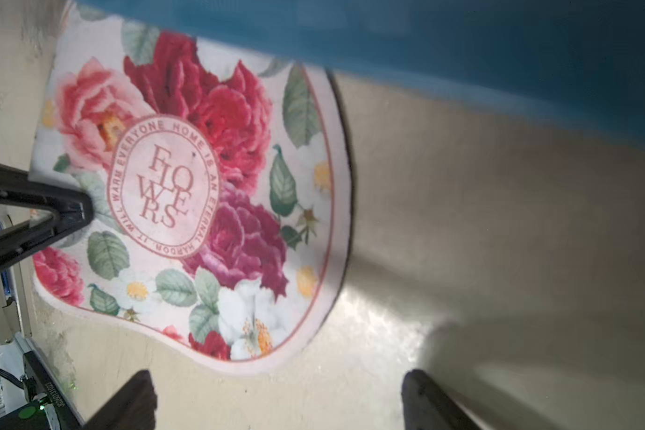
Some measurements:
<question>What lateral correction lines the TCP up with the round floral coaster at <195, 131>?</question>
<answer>Left: 3.7cm.</answer>
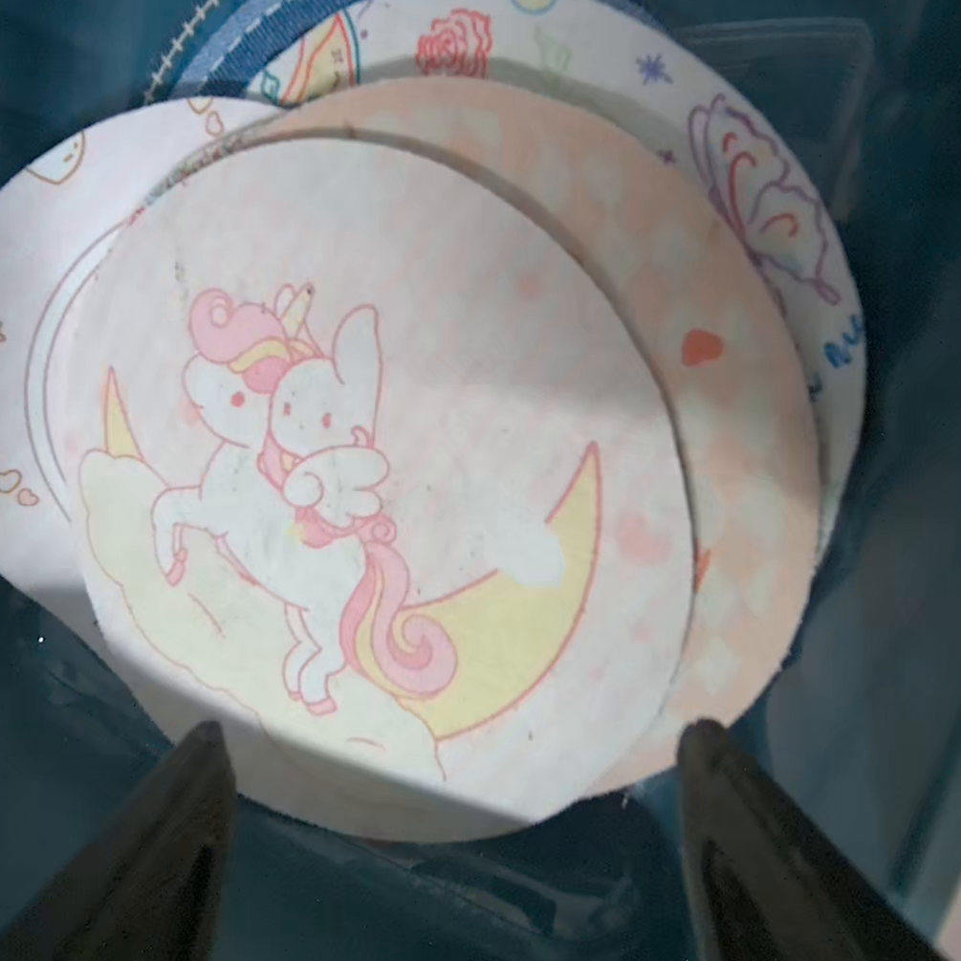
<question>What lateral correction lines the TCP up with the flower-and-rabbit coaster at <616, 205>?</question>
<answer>Right: 3.5cm.</answer>
